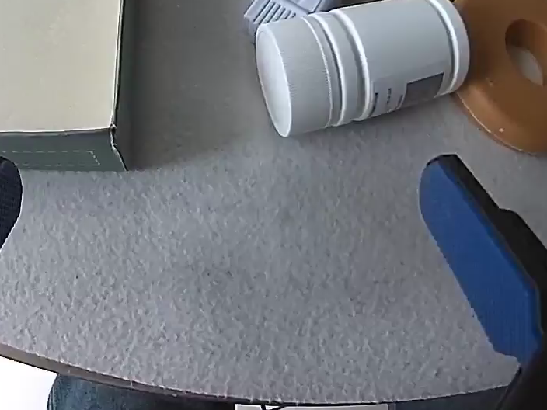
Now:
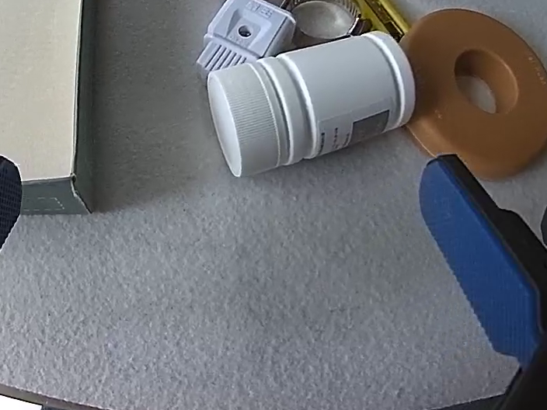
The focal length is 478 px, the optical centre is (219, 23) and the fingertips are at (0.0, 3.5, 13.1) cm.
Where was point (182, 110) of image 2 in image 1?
[228, 65]
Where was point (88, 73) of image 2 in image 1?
[131, 24]
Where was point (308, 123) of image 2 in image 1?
[362, 81]
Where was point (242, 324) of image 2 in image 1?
[282, 293]
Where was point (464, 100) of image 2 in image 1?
[514, 70]
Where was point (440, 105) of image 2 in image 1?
[492, 73]
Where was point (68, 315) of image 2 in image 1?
[97, 278]
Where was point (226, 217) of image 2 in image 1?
[270, 178]
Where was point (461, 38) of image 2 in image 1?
[511, 7]
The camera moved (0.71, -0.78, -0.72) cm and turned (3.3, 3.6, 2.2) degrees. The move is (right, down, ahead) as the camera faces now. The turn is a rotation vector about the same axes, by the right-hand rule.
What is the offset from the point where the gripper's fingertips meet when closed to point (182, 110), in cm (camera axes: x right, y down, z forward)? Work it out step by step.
In image 1: (228, 65)
Lens distortion: small
Corrected for the turn = (228, 65) rotated by (-3.3, -3.6, -2.2) degrees = (200, 93)
Shift in x = 200 - 182 = 18 px
Pixels from centre = 200 - 219 = -19 px
Depth = (focal length · move right - pixels from centre · move ahead) / shift = (478 · 0.71 - (-19) · (-0.72)) / 18 = (339.38 - 13.68) / 18 = 325.7 / 18 = 18.1 cm
Right of the camera = (x - centre x) · depth / focal length = (182 - 219) · 18.1 / 478 = -1.4 cm
Down from the camera = (y - centre y) · depth / focal length = (110 - 23) · 18.1 / 478 = 3.3 cm
From the fingertips = (right, down, depth) - fingertips = (-1.4, 3.3, 18.1) - (0.0, 3.5, 13.1) = (-1.4, -0.2, 5.0) cm
Between the fingers? no
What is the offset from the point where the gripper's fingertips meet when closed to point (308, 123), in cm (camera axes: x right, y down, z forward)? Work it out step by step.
In image 1: (362, 81)
Lens distortion: too large to triangulate
Estimated depth ≈ 15.0 cm
Right of the camera = (x - centre x) · depth / focal length = (308 - 219) · 15.0 / 478 = 2.8 cm
Down from the camera = (y - centre y) · depth / focal length = (123 - 23) · 15.0 / 478 = 3.1 cm
From the fingertips = (right, down, depth) - fingertips = (2.8, 3.1, 15.0) - (0.0, 3.5, 13.1) = (2.8, -0.4, 1.9) cm
Between the fingers? no
